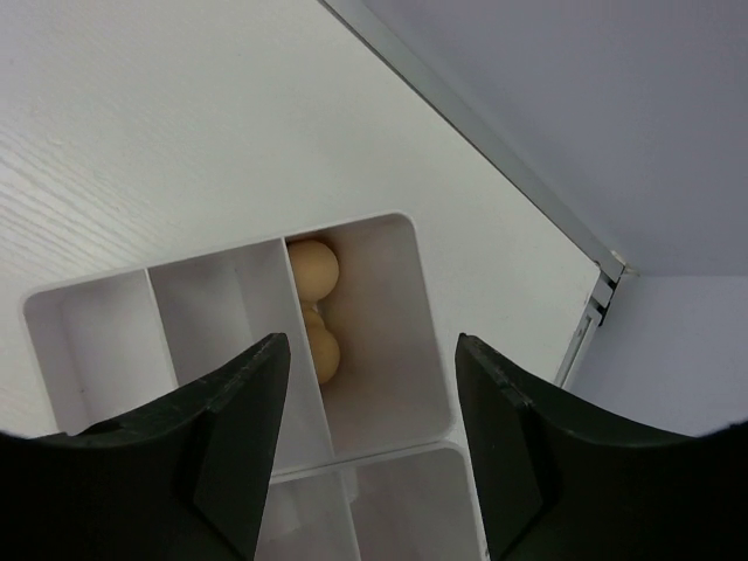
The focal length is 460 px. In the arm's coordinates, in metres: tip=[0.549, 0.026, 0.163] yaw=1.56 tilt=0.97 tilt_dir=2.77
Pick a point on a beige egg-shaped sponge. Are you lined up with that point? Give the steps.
Beige egg-shaped sponge: at (325, 351)
Where the gripper would land if it went straight down: (261, 319)
Offset right in the picture ≈ 0.022 m
Offset up in the picture ≈ -0.015 m
Picture right, in the arm's axes = (cos(yaw), sin(yaw)) = (cos(1.56), sin(1.56)) = (0.011, 1.000)
Picture up, in the arm's axes = (-sin(yaw), cos(yaw)) = (-1.000, 0.011)
Move = offset right × picture right + offset up × picture up = 0.022 × (0.011, 1.000) + (-0.015) × (-1.000, 0.011) = (0.015, 0.022) m
New position = tip + move = (0.549, 0.026) + (0.015, 0.022) = (0.564, 0.048) m
Distance to move = √(0.015² + 0.022²) = 0.027 m
Lined up (within 0.02 m)? 0.027 ≥ 0.02, so no
